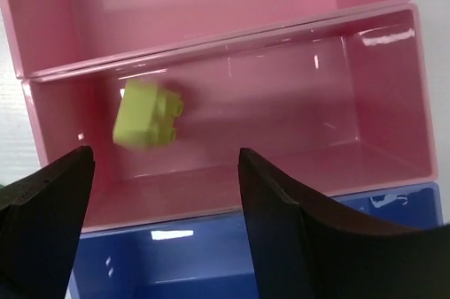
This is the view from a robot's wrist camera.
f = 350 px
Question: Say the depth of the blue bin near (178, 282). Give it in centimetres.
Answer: Roughly 23.0 cm.

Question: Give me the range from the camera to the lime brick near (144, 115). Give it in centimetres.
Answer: I'd say 18.0 cm.

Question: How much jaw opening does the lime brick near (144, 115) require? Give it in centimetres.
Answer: Approximately 3.3 cm.

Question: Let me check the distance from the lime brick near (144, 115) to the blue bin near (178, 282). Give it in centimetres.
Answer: The distance is about 12.4 cm.

